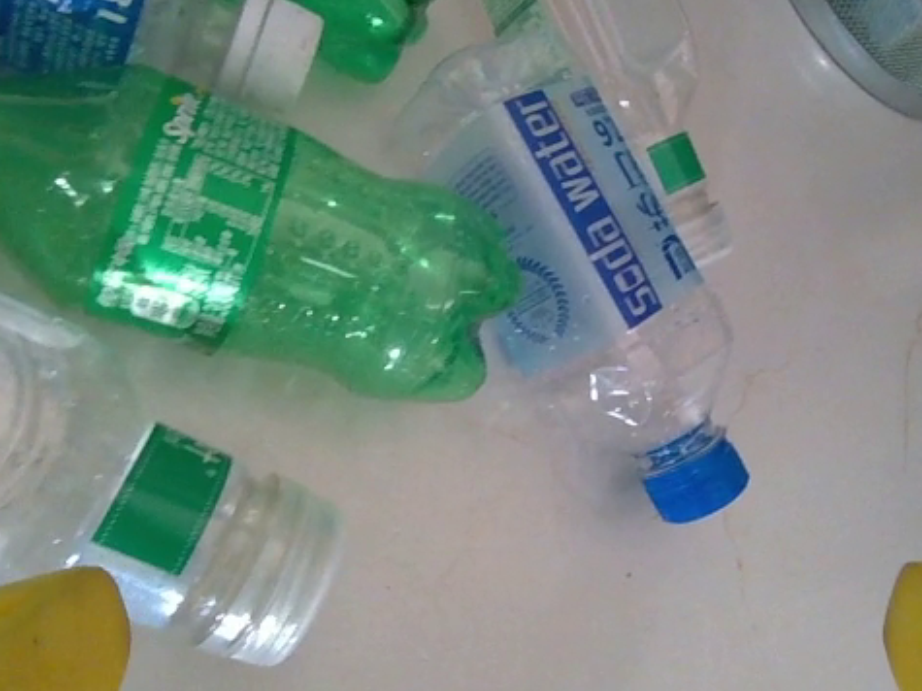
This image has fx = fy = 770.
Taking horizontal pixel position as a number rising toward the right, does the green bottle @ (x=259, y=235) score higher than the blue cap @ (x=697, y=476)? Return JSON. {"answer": "no"}
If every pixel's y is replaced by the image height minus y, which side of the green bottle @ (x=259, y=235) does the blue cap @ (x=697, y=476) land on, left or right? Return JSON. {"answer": "right"}
